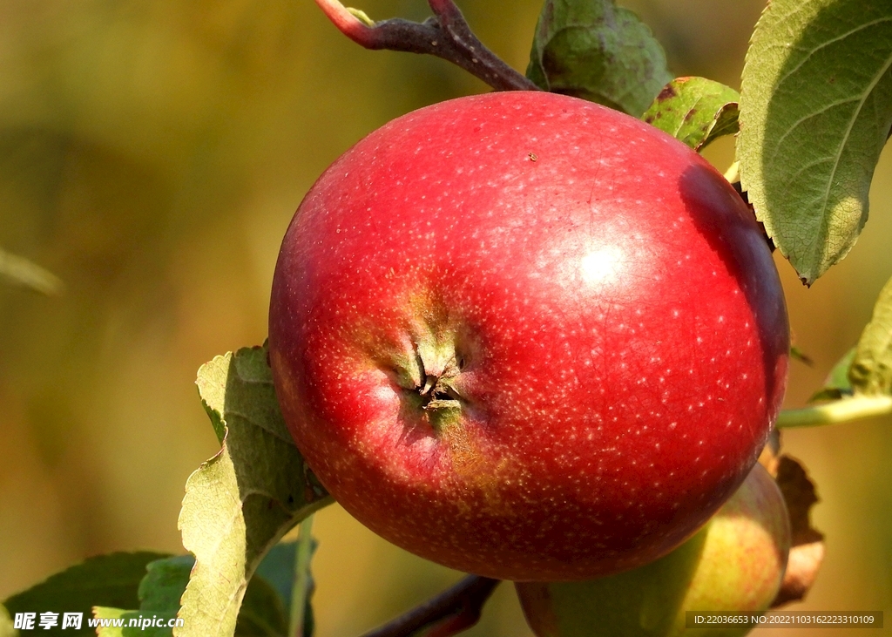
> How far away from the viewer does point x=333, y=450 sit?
around 20.6 centimeters
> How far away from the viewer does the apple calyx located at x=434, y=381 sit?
around 20.0 centimeters
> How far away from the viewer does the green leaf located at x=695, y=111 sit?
around 23.4 centimeters
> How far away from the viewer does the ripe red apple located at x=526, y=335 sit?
around 19.3 centimeters
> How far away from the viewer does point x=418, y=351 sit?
around 20.2 centimeters
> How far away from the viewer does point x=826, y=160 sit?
around 20.6 centimeters
